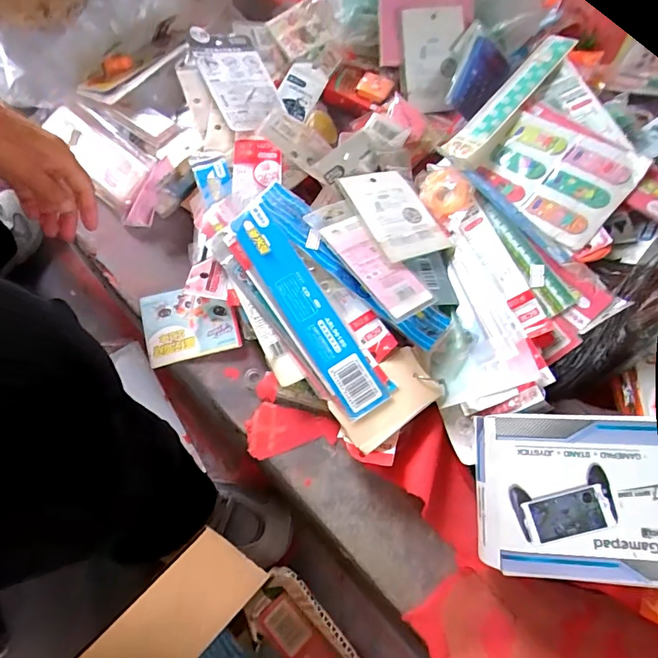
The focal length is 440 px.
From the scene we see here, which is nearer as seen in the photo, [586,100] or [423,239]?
[423,239]

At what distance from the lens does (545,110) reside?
0.51 meters

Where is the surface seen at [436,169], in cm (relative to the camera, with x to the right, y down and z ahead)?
(12.1, -17.8, 49.0)

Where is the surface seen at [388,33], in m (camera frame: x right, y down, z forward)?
(0.086, -0.426, 0.632)

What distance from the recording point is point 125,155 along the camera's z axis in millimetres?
486

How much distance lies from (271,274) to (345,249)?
2.99 inches

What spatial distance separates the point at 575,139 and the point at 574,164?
1.37 inches

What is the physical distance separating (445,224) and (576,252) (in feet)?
0.43

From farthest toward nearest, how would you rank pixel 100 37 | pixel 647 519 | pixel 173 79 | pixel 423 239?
pixel 100 37, pixel 173 79, pixel 423 239, pixel 647 519

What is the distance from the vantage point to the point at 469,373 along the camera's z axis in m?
0.40

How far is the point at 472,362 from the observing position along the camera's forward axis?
16.05 inches

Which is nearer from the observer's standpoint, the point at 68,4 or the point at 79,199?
the point at 79,199

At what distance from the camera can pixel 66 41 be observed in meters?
0.55

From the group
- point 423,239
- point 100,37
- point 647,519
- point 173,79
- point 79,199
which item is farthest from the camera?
point 100,37

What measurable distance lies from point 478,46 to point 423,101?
0.343 feet

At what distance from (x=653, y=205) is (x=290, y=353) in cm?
37.9

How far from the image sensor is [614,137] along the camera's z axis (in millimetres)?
477

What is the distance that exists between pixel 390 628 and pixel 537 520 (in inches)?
10.81

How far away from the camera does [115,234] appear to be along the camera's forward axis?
48.0 cm

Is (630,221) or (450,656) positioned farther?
(630,221)

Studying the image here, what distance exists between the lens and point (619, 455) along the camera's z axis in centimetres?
32.7

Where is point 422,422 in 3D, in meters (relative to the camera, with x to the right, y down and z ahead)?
(0.086, 0.086, 0.401)

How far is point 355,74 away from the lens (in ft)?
2.01
